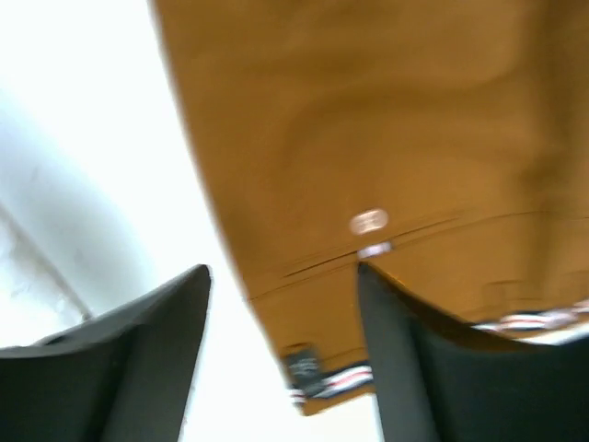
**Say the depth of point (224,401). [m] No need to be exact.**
0.25m

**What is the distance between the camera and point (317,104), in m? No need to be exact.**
0.22m

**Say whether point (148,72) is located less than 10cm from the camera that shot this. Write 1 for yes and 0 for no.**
0

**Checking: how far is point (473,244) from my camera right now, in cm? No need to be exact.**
26cm

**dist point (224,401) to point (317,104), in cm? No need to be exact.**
21cm

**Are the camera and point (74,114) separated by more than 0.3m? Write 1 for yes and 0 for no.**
0

